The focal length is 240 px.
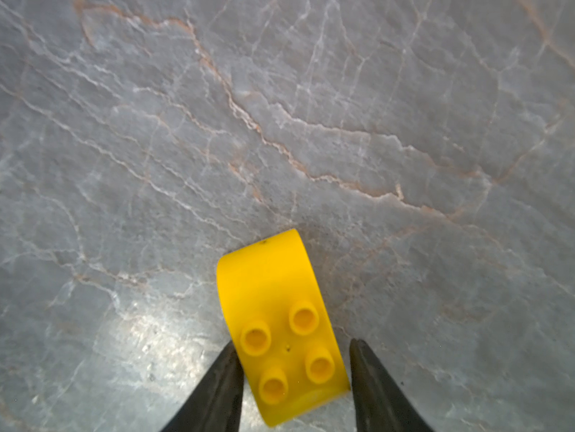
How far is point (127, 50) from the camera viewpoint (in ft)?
0.297

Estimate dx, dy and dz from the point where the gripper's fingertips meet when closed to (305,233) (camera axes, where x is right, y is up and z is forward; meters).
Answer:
(0.003, 0.044, 0.002)

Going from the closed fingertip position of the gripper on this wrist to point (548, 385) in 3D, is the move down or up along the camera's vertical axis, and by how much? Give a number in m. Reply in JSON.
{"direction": "down", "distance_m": 0.024}

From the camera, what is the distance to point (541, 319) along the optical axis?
0.348 feet

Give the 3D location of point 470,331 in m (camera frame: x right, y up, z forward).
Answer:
(0.082, -0.048, 0.104)

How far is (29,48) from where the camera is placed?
0.291 feet

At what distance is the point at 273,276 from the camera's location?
0.079m

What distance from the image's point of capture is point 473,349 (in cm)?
10.5

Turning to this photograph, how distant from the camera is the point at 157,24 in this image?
91mm

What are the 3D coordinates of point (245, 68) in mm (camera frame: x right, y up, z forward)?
(-16, 52, 93)

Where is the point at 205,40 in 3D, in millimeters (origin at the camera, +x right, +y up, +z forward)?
(-30, 61, 92)

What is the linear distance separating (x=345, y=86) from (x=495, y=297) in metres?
0.108

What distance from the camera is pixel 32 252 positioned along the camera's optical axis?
0.092 meters

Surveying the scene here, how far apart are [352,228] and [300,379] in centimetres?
5.4

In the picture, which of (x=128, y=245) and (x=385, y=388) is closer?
(x=385, y=388)

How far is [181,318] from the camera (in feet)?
0.316

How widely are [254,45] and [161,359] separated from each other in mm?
119

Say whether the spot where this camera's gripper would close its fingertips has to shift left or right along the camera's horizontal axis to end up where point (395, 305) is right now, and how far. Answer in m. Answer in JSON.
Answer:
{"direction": "right", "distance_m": 0.041}

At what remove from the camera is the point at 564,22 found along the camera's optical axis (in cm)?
10.0

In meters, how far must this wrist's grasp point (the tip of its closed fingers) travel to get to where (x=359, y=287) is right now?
0.035

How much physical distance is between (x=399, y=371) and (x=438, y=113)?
10.4 cm

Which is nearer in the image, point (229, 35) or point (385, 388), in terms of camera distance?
point (385, 388)

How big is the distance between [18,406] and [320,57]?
0.550 ft

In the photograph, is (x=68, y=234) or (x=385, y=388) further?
(x=68, y=234)

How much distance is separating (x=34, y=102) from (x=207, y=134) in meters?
0.060
